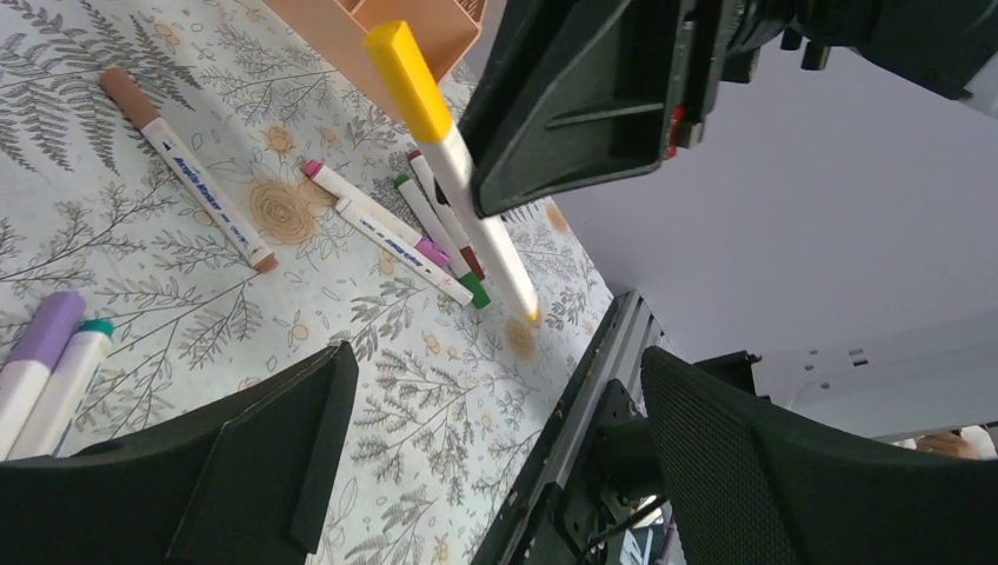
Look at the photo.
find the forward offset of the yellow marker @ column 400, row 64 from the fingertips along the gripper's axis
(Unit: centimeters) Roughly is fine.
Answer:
Around 4 centimeters to go.
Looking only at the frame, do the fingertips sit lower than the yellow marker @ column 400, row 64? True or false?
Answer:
True.
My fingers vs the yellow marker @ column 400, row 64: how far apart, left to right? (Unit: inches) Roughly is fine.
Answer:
Estimate: 1 inch to the left.
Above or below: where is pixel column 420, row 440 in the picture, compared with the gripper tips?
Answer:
Pixel column 420, row 440 appears below the gripper tips in the picture.
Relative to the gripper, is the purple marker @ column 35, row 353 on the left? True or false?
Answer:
True
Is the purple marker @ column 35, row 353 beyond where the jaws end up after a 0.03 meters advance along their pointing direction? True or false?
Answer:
False
